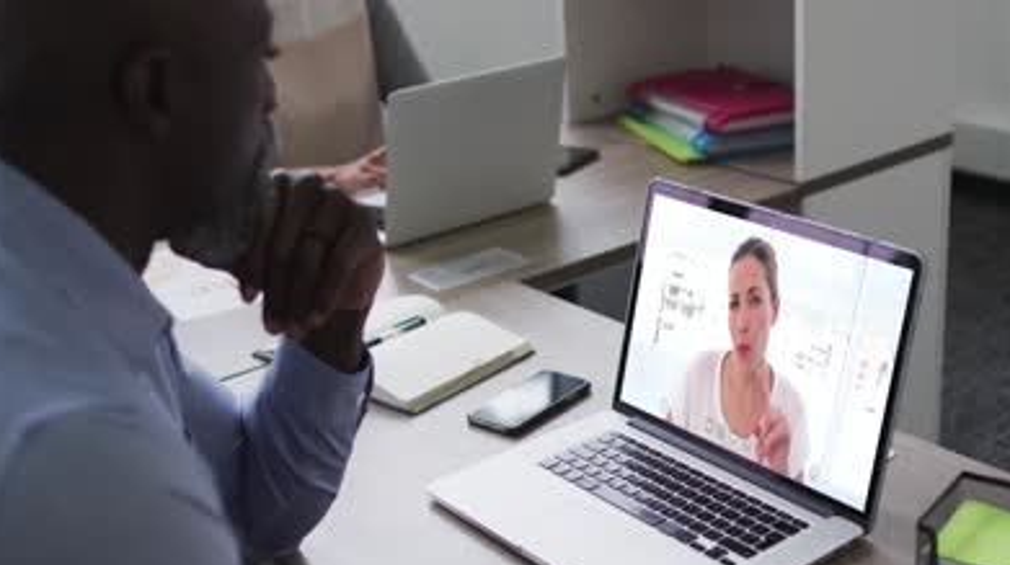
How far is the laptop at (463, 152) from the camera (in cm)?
202.1
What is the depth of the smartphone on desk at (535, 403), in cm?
151.0
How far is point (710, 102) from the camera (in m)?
2.486
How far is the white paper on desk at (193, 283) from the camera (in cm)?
196.2
